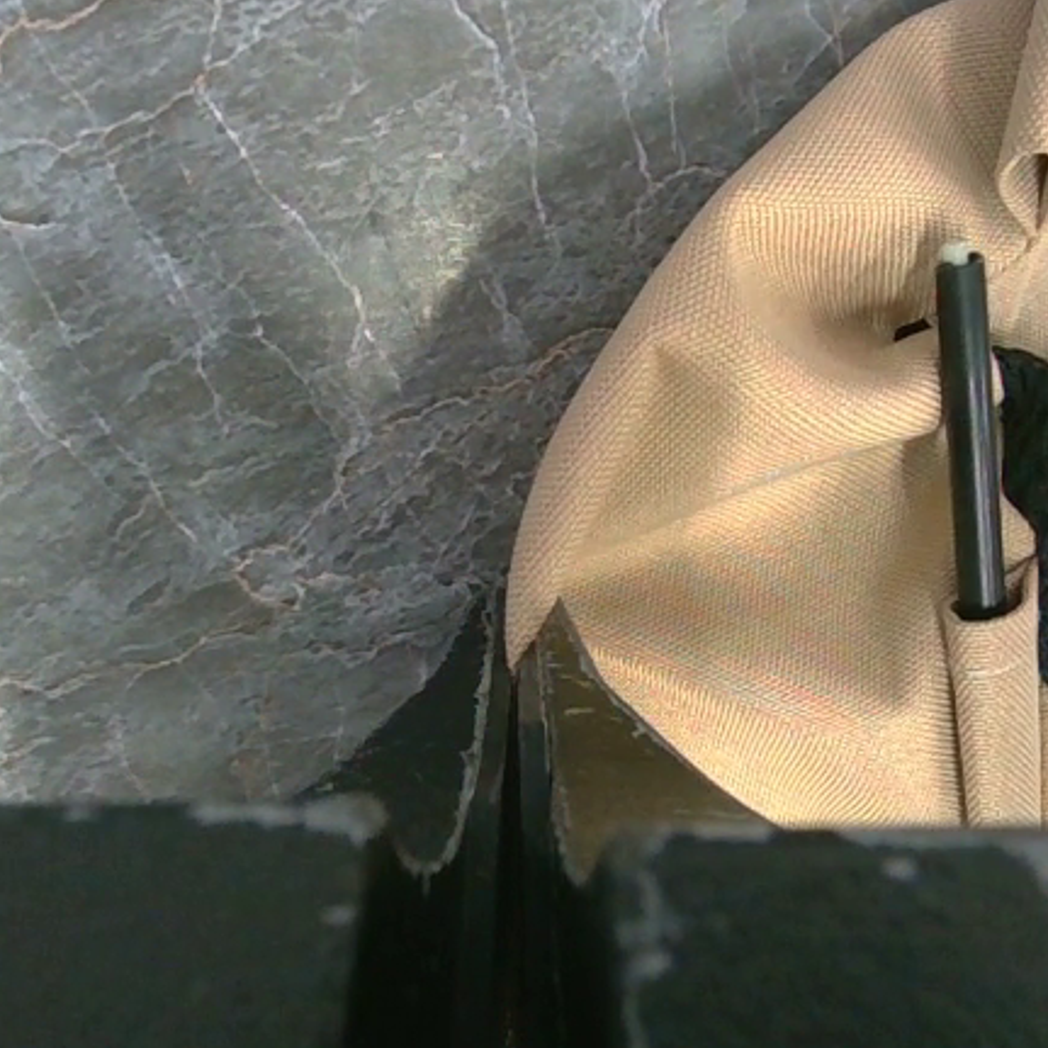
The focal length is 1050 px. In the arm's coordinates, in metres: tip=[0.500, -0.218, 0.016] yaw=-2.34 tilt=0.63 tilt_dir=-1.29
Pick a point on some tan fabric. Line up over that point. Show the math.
Tan fabric: pixel (1024, 130)
Spot straight below the gripper: (508, 603)
Error right in the image ≈ 0.060 m
Error up in the image ≈ 0.065 m
Image right, in the arm's axes = (cos(yaw), sin(yaw)) = (cos(-2.34), sin(-2.34)) = (-0.696, -0.718)
Image up, in the arm's axes = (-sin(yaw), cos(yaw)) = (0.718, -0.696)
Move = error right × image right + error up × image up = 0.060 × (-0.696, -0.718) + 0.065 × (0.718, -0.696) = (0.005, -0.088) m
Goal = tip + move = (0.500, -0.218) + (0.005, -0.088) = (0.505, -0.306) m
Length of the move = √(0.005² + (-0.088)²) = 0.088 m
Already lined up (within 0.02 m)? 0.088 ≥ 0.02, so no
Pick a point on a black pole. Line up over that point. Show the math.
Black pole: pixel (961, 273)
Spot straight below the gripper: (508, 603)
Error right in the image ≈ 0.055 m
Error up in the image ≈ 0.047 m
Image right, in the arm's axes = (cos(yaw), sin(yaw)) = (cos(-2.34), sin(-2.34)) = (-0.696, -0.718)
Image up, in the arm's axes = (-sin(yaw), cos(yaw)) = (0.718, -0.696)
Move = error right × image right + error up × image up = 0.055 × (-0.696, -0.718) + 0.047 × (0.718, -0.696) = (-0.005, -0.072) m
Goal = tip + move = (0.500, -0.218) + (-0.005, -0.072) = (0.495, -0.290) m
Length of the move = √((-0.005)² + (-0.072)²) = 0.072 m
Already lined up (within 0.02 m)? 0.072 ≥ 0.02, so no
